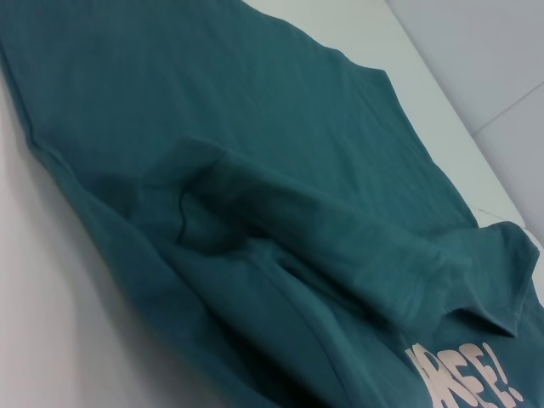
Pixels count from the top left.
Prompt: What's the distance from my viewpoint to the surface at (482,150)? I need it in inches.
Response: 34.4 in.

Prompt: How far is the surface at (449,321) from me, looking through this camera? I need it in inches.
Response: 15.5 in.

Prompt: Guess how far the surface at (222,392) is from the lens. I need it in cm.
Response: 22.5 cm.

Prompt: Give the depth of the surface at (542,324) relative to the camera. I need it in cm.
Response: 54.9 cm.

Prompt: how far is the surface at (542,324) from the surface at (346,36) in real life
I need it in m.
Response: 0.430 m.

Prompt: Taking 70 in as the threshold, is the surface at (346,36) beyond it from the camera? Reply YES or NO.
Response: NO.

